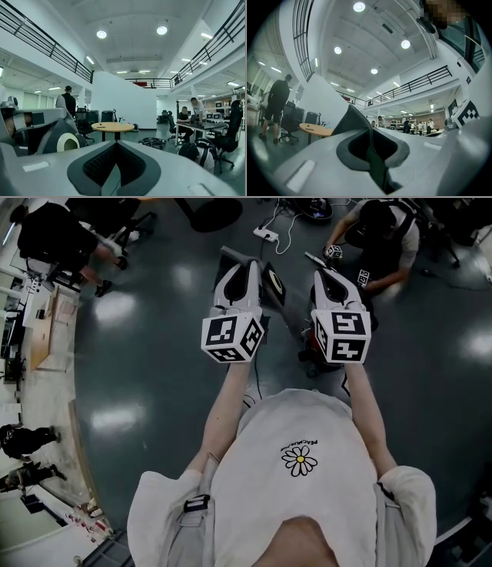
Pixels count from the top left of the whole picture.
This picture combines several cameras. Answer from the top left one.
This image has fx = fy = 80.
Quick one: depth of the round wooden table at x=108, y=127? [feet] Answer: 4.8 feet
Point x=142, y=36 or point x=133, y=132: which one is farther away from the camera? Answer: point x=142, y=36
What distance separates point x=105, y=52 from the camera? [feet] Answer: 18.1 feet
Roughly how far is the round wooden table at x=108, y=127 from point x=125, y=74 in the actual scene? [feet] Answer: 24.2 feet
